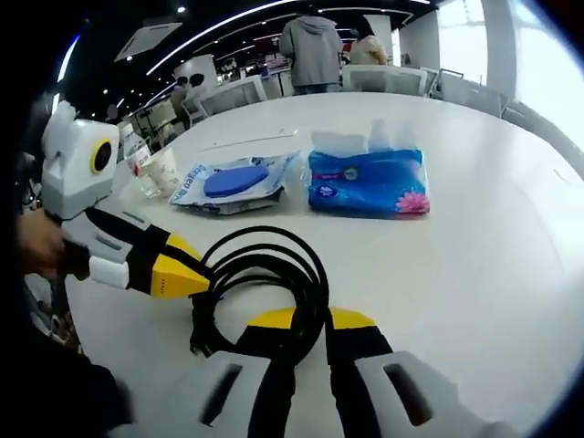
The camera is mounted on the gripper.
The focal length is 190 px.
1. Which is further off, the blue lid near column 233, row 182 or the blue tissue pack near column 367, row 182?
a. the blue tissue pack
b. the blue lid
b. the blue lid
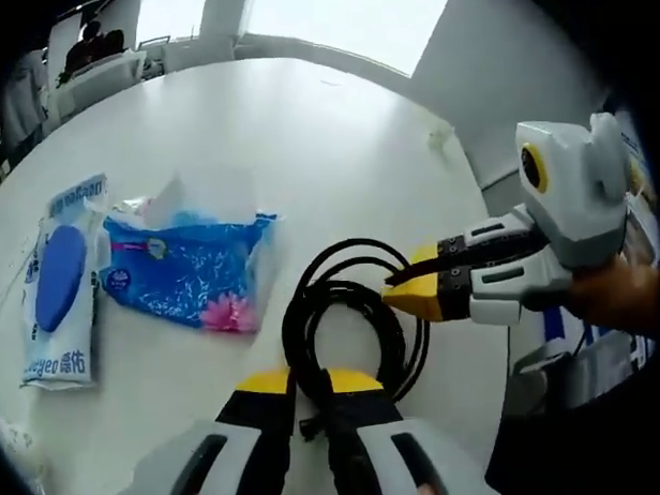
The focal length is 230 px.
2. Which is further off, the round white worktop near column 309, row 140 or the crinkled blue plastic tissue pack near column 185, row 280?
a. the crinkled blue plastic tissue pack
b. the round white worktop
b. the round white worktop
